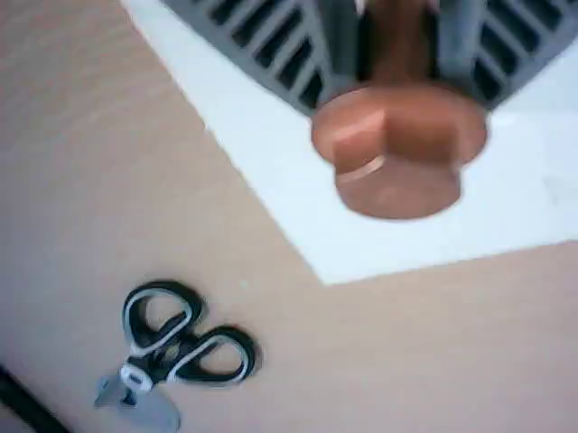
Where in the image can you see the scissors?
[185,350]

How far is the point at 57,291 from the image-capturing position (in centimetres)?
23.6

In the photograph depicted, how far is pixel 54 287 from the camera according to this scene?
0.771 ft

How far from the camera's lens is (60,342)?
24.4 cm

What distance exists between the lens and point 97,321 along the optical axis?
237 millimetres
